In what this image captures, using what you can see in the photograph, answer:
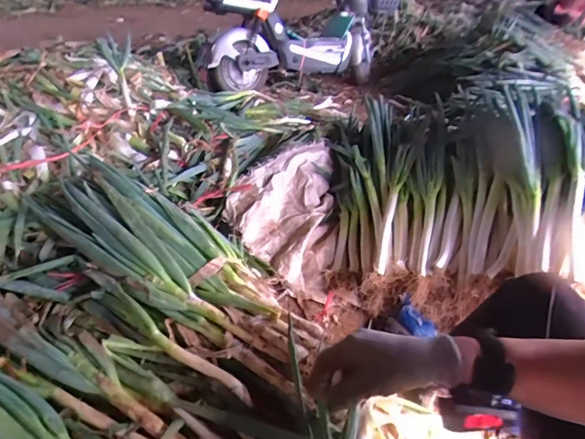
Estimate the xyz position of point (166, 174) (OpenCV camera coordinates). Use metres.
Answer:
(-0.440, -0.157, 1.264)

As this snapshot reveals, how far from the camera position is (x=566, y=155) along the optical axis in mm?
1026

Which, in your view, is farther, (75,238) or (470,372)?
(75,238)

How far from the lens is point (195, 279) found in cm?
86.4

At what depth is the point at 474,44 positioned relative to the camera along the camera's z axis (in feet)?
7.057

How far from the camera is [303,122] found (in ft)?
6.134

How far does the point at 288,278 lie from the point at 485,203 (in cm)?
68.1

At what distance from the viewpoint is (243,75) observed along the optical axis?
210.0 centimetres

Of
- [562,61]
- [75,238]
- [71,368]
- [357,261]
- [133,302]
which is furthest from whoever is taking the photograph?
[562,61]

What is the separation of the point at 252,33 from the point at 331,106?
2.032 feet

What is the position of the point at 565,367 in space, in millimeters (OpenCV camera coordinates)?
(253, 137, 336)

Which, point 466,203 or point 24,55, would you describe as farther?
point 24,55

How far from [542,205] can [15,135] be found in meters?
1.600

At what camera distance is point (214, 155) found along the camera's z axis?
1.453 metres

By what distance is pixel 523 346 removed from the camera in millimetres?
359

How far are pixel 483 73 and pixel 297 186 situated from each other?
4.379 feet

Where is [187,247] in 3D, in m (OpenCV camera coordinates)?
(-0.259, 0.069, 0.897)

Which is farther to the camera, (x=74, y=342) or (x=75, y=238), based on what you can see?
(x=75, y=238)

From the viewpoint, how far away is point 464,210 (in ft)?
3.870

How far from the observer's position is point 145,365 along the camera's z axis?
2.539ft

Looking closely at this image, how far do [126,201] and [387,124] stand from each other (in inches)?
41.39

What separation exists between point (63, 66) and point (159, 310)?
1205mm

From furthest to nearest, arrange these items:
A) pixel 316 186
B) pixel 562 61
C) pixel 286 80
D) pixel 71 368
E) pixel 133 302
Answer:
pixel 286 80 → pixel 562 61 → pixel 316 186 → pixel 133 302 → pixel 71 368
